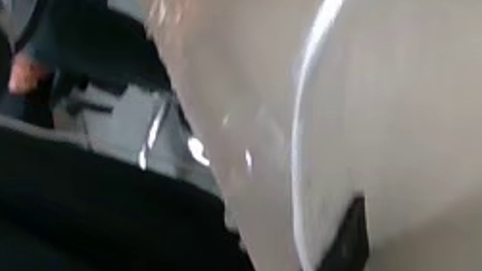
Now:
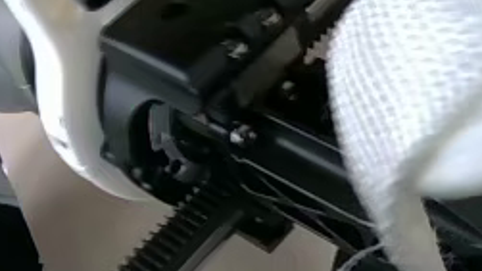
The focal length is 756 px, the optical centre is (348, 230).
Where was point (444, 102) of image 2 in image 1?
out of view
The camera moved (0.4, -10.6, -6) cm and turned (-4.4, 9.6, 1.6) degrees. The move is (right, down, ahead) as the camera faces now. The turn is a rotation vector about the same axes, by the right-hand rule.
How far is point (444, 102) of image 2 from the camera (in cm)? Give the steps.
In image 1: out of view, so can't triangulate
Depth ≈ 6.3 cm
